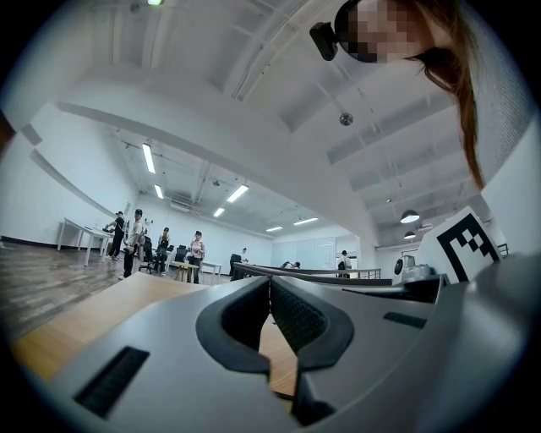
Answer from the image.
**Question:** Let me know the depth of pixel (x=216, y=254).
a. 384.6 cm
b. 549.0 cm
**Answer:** b

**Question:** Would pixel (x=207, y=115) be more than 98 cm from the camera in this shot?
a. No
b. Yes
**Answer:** b

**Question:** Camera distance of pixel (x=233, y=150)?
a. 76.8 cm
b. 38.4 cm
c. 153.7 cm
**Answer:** c

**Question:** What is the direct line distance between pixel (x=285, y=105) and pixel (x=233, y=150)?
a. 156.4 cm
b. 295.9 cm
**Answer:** a

